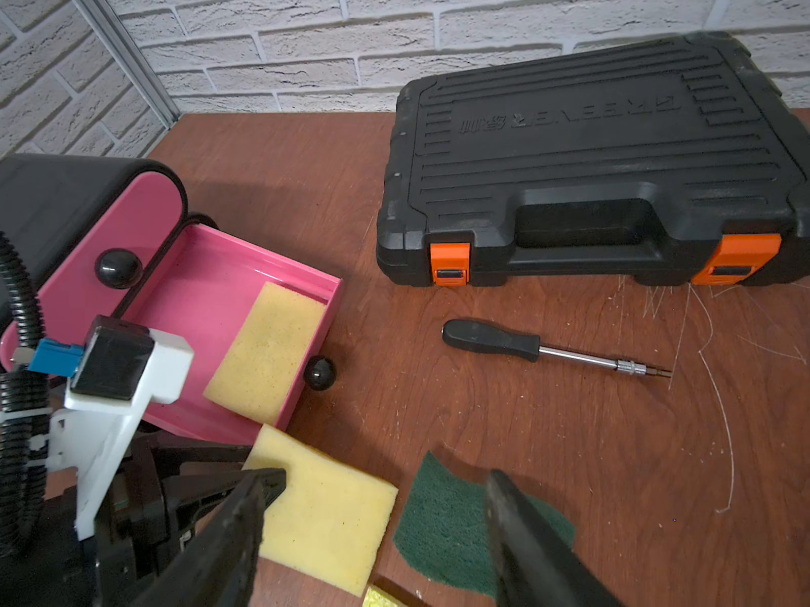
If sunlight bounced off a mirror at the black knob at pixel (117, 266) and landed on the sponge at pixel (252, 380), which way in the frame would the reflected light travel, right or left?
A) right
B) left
A) right
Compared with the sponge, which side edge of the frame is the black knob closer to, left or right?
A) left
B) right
A) left
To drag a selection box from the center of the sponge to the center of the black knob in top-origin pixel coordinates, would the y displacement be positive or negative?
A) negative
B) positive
A) negative
